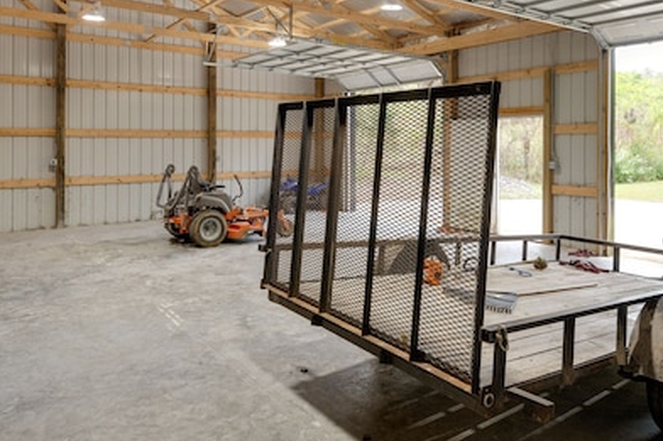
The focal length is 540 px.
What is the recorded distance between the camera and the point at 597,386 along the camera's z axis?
402 cm

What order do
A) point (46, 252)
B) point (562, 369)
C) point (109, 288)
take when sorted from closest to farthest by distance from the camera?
point (562, 369) → point (109, 288) → point (46, 252)

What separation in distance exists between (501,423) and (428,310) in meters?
1.12

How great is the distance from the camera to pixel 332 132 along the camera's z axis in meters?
3.62

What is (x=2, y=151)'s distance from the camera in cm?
1158

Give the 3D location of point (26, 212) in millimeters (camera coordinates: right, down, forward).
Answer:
(-6647, -205, 11941)

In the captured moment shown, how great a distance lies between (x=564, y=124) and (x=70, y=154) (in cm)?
1052

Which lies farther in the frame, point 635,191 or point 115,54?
point 635,191

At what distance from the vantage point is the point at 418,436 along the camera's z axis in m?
3.31

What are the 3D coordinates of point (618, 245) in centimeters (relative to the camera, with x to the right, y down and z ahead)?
(282, 24, 517)

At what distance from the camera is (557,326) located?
3.63m

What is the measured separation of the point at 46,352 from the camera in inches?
189

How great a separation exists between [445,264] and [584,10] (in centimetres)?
589

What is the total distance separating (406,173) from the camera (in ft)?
10.1

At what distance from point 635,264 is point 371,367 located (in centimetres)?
628

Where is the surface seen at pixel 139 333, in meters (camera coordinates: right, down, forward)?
(-1.83, 1.08, 5.27)

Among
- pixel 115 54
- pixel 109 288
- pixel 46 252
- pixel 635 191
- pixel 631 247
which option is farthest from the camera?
pixel 635 191

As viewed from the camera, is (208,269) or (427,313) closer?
(427,313)

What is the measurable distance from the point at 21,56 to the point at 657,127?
75.7ft

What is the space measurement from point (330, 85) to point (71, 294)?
10845 mm

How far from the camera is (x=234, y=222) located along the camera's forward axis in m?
10.3

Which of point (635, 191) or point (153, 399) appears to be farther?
point (635, 191)

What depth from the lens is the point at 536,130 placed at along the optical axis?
44.1ft
